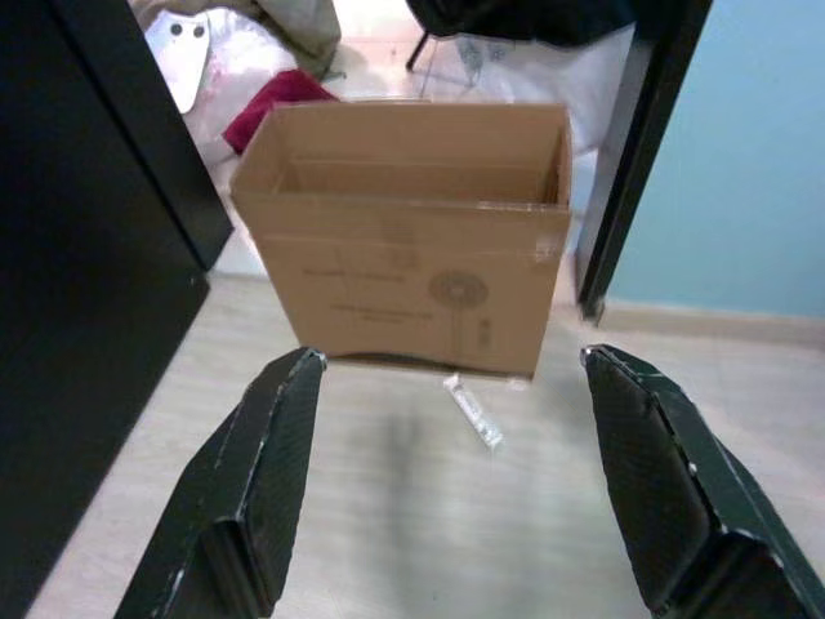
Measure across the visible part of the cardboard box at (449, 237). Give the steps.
Actual size: about 39.2 cm
Edge pixels: (252, 234), (564, 239)
Size in the image = sqrt((564 - 252)^2 + (239 - 234)^2) = 312 px
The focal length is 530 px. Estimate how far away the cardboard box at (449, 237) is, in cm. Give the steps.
Depth = focal length * actual size / size in the image = 530 * 39.2 / 312 = 66.6 cm
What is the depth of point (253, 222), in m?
0.668
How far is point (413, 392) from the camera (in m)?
0.899
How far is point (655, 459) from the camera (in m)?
0.078
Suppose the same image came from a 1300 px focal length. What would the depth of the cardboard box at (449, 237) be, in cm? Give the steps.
Depth = focal length * actual size / size in the image = 1300 * 39.2 / 312 = 163.3 cm
